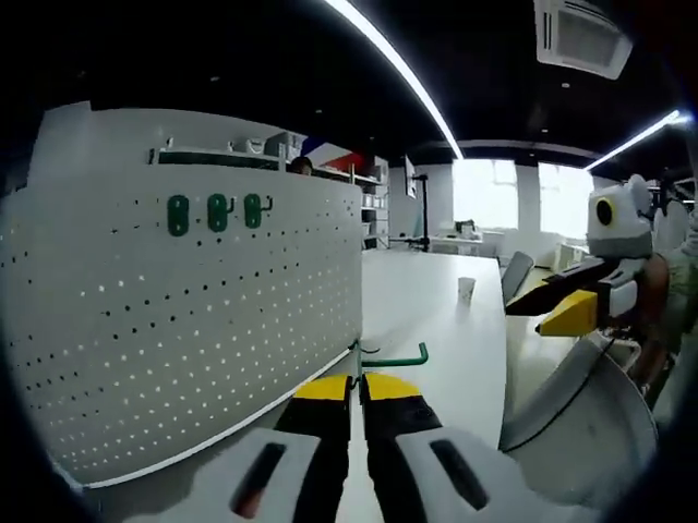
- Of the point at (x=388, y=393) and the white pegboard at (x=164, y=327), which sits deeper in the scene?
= white pegboard at (x=164, y=327)
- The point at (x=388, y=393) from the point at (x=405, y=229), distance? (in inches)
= 228.5
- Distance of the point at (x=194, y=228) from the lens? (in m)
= 0.209
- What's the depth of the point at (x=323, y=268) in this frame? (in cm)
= 40.7
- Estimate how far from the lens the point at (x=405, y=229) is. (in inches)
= 222.4
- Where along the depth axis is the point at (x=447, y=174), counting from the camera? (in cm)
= 526.9
